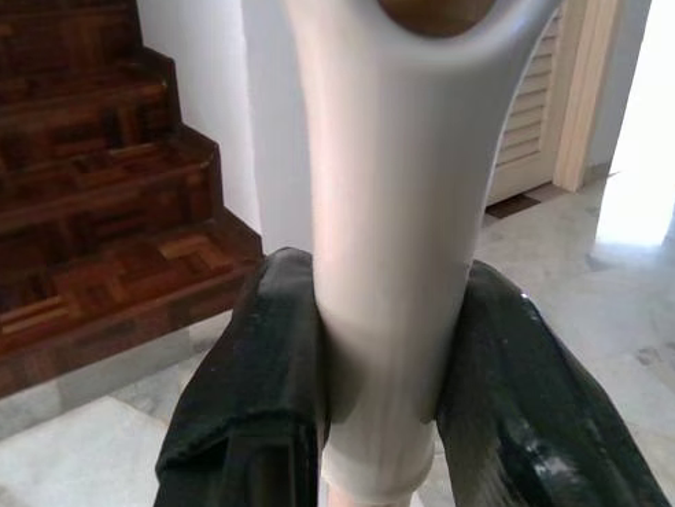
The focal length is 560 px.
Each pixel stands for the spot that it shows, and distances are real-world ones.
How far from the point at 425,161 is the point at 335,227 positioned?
0.045 ft

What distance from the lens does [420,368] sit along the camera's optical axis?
0.079 metres

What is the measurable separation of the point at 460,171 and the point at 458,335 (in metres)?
0.029

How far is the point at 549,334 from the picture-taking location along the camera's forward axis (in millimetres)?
74

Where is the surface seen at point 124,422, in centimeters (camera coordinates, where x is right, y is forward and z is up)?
(-41.0, 108.1, -32.3)

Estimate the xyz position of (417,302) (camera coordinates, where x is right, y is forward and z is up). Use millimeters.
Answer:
(10, 71, -6)

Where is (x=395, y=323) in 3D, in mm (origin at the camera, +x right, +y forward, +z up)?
(7, 72, -9)

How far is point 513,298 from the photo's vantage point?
80mm

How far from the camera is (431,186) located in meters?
0.062

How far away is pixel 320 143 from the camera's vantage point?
6.3 centimetres

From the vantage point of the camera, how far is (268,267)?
86 mm

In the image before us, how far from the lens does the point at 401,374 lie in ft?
0.257

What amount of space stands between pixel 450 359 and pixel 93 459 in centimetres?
109.2

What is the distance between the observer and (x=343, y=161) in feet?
0.203

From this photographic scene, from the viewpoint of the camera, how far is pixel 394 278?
6.8cm

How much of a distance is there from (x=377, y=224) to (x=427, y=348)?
0.022 m

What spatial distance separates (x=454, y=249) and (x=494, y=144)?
13 millimetres
